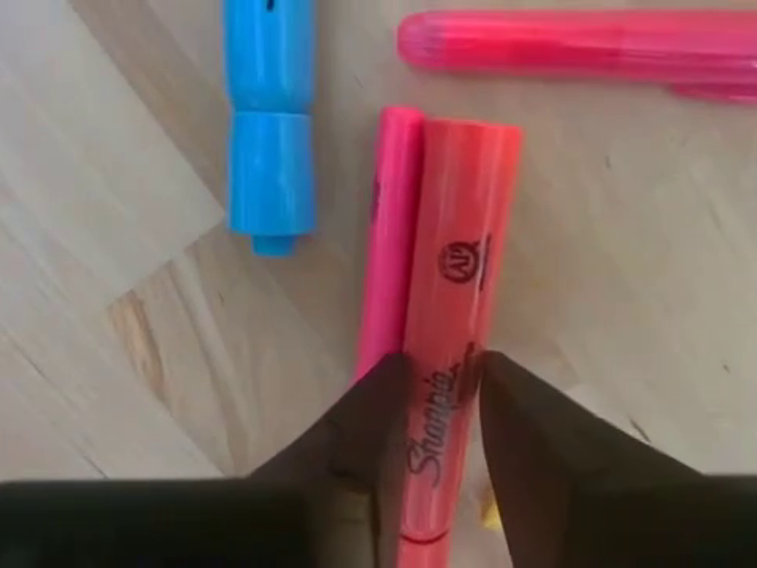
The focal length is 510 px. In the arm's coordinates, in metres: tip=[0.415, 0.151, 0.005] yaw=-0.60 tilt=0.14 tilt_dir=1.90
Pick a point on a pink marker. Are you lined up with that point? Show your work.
Pink marker: at (399, 133)
Where the gripper would land: (446, 373)
Offset right in the picture ≈ -0.009 m
Offset up in the picture ≈ 0.049 m
Picture right, in the arm's axes = (cos(yaw), sin(yaw)) = (cos(-0.60), sin(-0.60)) = (0.825, -0.565)
Picture up, in the arm's axes = (-sin(yaw), cos(yaw)) = (0.565, 0.825)
Move = offset right · picture right + offset up · picture up = -0.009 · (0.825, -0.565) + 0.049 · (0.565, 0.825) = (0.020, 0.046) m
Target = tip + move = (0.415, 0.151) + (0.020, 0.046) = (0.435, 0.197) m
Distance to move = √(0.020² + 0.046²) = 0.050 m
Lined up (within 0.02 m)? 0.050 ≥ 0.02, so no
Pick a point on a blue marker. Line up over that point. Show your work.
Blue marker: at (270, 24)
Where the gripper would land: (446, 373)
Offset right in the picture ≈ -0.032 m
Offset up in the picture ≈ 0.068 m
Picture right, in the arm's axes = (cos(yaw), sin(yaw)) = (cos(-0.60), sin(-0.60)) = (0.825, -0.565)
Picture up, in the arm's axes = (-sin(yaw), cos(yaw)) = (0.565, 0.825)
Move = offset right · picture right + offset up · picture up = -0.032 · (0.825, -0.565) + 0.068 · (0.565, 0.825) = (0.012, 0.074) m
Target = tip + move = (0.415, 0.151) + (0.012, 0.074) = (0.427, 0.225) m
Distance to move = √(0.012² + 0.074²) = 0.075 m
Lined up already (within 0.02 m)? 0.075 ≥ 0.02, so no
